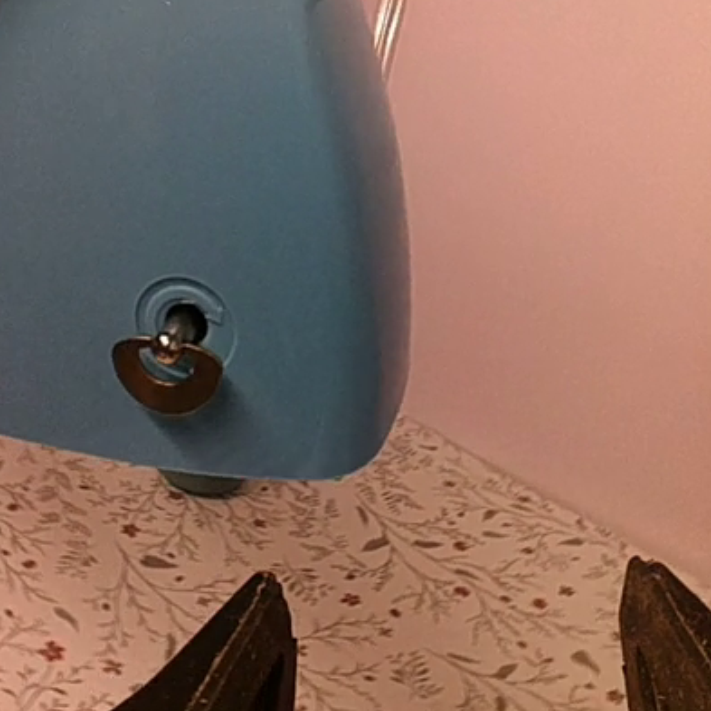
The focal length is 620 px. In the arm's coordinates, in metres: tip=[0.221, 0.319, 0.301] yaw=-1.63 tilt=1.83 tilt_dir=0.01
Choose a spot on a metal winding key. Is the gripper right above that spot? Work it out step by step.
Metal winding key: pixel (176, 395)
Going straight down, the gripper lands: below the picture
Offset right in the picture ≈ -0.057 m
Offset up in the picture ≈ 0.017 m
Picture right, in the arm's axes = (cos(yaw), sin(yaw)) = (cos(-1.63), sin(-1.63)) = (-0.059, -0.998)
Picture up, in the arm's axes = (-sin(yaw), cos(yaw)) = (0.998, -0.059)
Move = offset right × picture right + offset up × picture up = -0.057 × (-0.059, -0.998) + 0.017 × (0.998, -0.059) = (0.020, 0.056) m
Goal = tip + move = (0.221, 0.319) + (0.020, 0.056) = (0.241, 0.375) m
Length of the move = √(0.020² + 0.056²) = 0.059 m
Lined up (within 0.02 m)? 0.059 ≥ 0.02, so no
